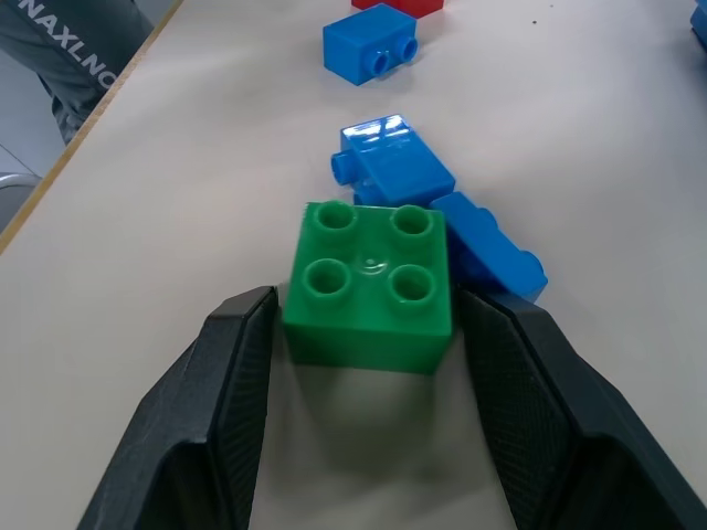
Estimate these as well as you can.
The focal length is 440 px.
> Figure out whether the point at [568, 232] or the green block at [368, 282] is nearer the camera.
the green block at [368, 282]
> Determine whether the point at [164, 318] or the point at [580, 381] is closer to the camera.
the point at [580, 381]
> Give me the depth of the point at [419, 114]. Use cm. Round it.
15 cm
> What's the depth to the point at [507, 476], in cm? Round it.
8 cm
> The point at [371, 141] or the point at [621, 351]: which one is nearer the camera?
the point at [621, 351]
